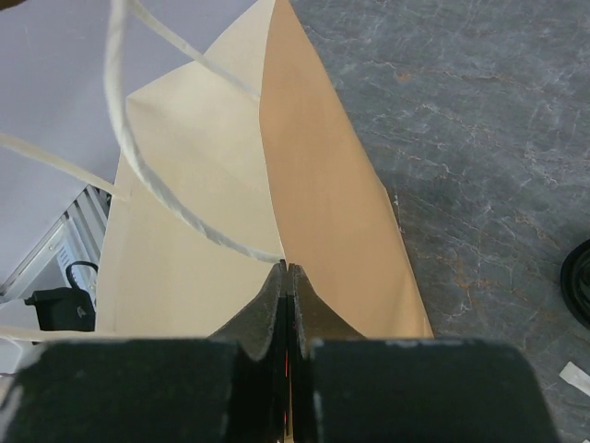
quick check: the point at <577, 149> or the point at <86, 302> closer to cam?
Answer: Looks like the point at <577, 149>.
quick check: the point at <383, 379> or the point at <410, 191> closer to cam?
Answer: Looks like the point at <383, 379>.
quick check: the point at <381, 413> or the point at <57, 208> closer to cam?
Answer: Looks like the point at <381, 413>.
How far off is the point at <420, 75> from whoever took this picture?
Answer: That's 43.1cm.
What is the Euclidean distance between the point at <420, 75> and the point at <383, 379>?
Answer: Around 46.6cm, point to point.
